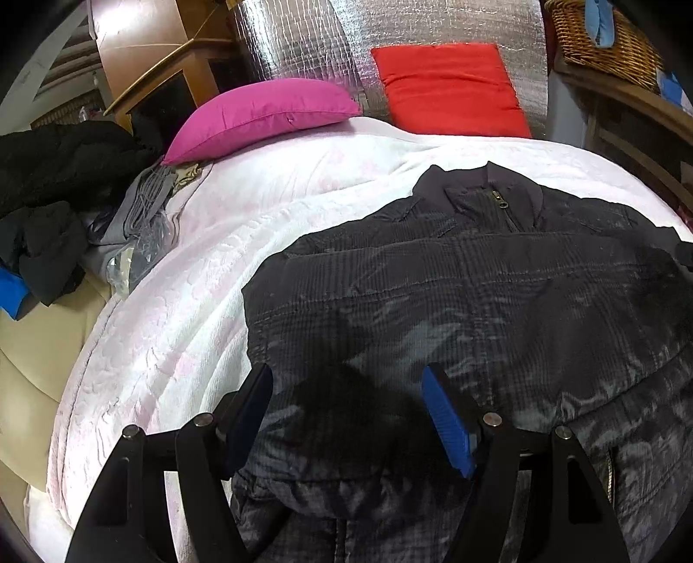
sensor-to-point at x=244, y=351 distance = 8.5 in
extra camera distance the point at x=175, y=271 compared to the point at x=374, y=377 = 9.3 in
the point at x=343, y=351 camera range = 5.7 in
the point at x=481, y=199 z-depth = 9.6 in
